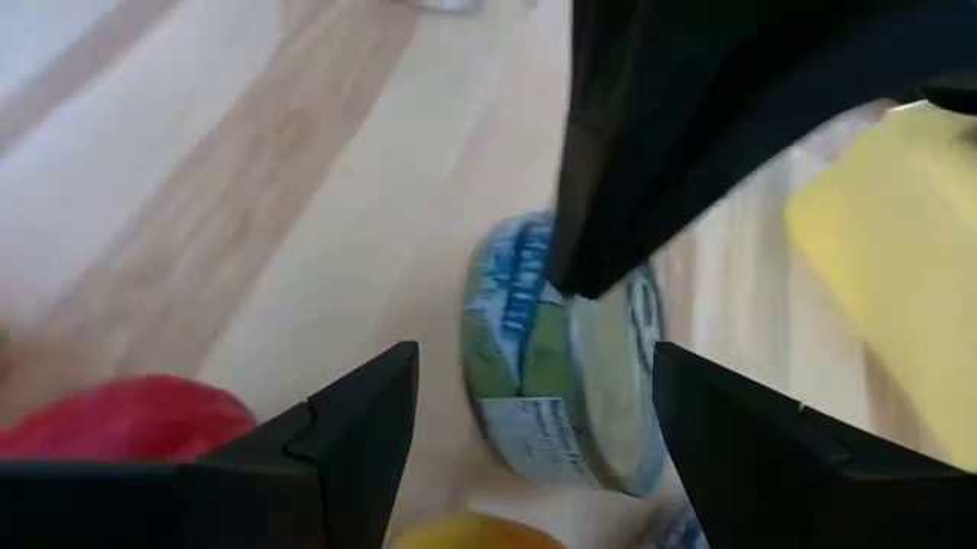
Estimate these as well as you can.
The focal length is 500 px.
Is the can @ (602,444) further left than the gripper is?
No.
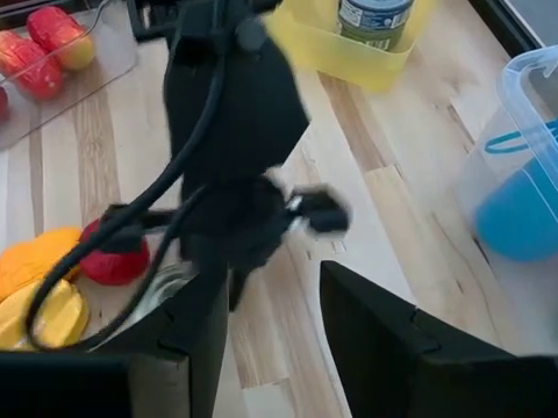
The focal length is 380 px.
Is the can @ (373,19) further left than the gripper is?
No.
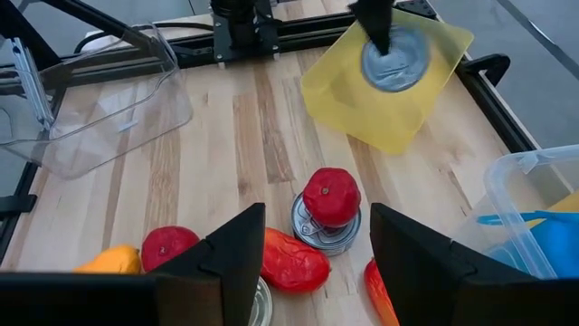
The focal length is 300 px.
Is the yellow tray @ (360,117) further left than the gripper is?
No.
